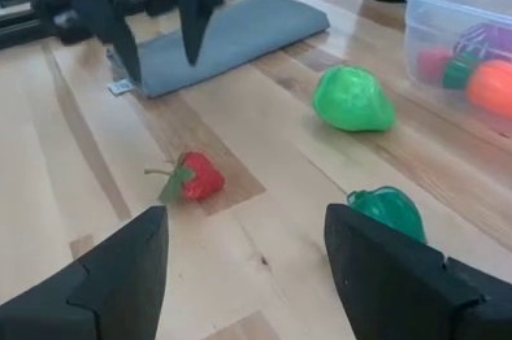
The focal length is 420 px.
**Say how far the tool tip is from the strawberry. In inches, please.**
About 6.6 in

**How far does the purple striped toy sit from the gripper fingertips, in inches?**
About 11.2 in

